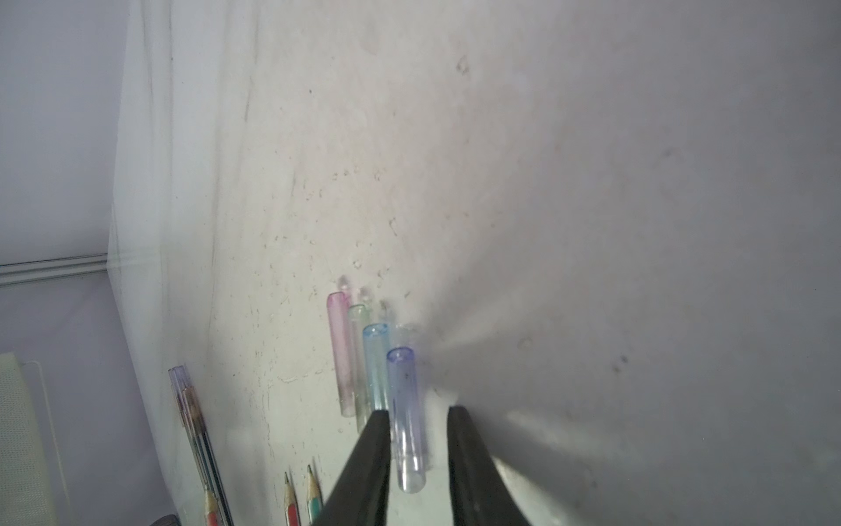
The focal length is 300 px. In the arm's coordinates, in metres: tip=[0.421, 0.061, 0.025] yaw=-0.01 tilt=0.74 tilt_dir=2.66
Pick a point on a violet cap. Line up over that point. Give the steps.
Violet cap: pixel (406, 401)
Where the gripper would land: (435, 409)
Gap right in the image ~ -0.009 m
Gap up in the image ~ 0.001 m
Image right, in the arm's axes = (cos(yaw), sin(yaw)) = (cos(-0.01), sin(-0.01)) = (1.000, -0.010)
Image up, in the arm's axes = (-sin(yaw), cos(yaw)) = (0.010, 1.000)
Move = gap right * image right + gap up * image up = -0.009 * (1.000, -0.010) + 0.001 * (0.010, 1.000) = (-0.009, 0.001) m
Target = tip + move = (0.421, 0.061) + (-0.009, 0.001) = (0.412, 0.062) m
Distance to move = sqrt((-0.009)**2 + 0.001**2) = 0.009 m
Lined up before the move (within 0.02 m)? 0.009 < 0.02, so yes
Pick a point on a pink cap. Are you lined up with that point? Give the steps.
Pink cap: pixel (341, 355)
Where the gripper would land: (435, 409)
Gap right in the image ~ -0.041 m
Gap up in the image ~ 0.009 m
Image right, in the arm's axes = (cos(yaw), sin(yaw)) = (cos(-0.01), sin(-0.01)) = (1.000, -0.010)
Image up, in the arm's axes = (-sin(yaw), cos(yaw)) = (0.010, 1.000)
Move = gap right * image right + gap up * image up = -0.041 * (1.000, -0.010) + 0.009 * (0.010, 1.000) = (-0.041, 0.009) m
Target = tip + move = (0.421, 0.061) + (-0.041, 0.009) = (0.380, 0.070) m
Distance to move = sqrt((-0.041)**2 + 0.009**2) = 0.042 m
Lined up (within 0.02 m)? 0.042 >= 0.02, so no
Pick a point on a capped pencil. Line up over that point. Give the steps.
Capped pencil: pixel (189, 401)
Where the gripper would land: (435, 409)
Gap right in the image ~ -0.313 m
Gap up in the image ~ -0.126 m (measured parallel to the ground, though from here the point appears above the landing spot)
Image right, in the arm's axes = (cos(yaw), sin(yaw)) = (cos(-0.01), sin(-0.01)) = (1.000, -0.010)
Image up, in the arm's axes = (-sin(yaw), cos(yaw)) = (0.010, 1.000)
Move = gap right * image right + gap up * image up = -0.313 * (1.000, -0.010) + (-0.126) * (0.010, 1.000) = (-0.314, -0.123) m
Target = tip + move = (0.421, 0.061) + (-0.314, -0.123) = (0.107, -0.062) m
Distance to move = sqrt((-0.314)**2 + (-0.123)**2) = 0.337 m
Lined up before the move (within 0.02 m)? 0.337 >= 0.02, so no
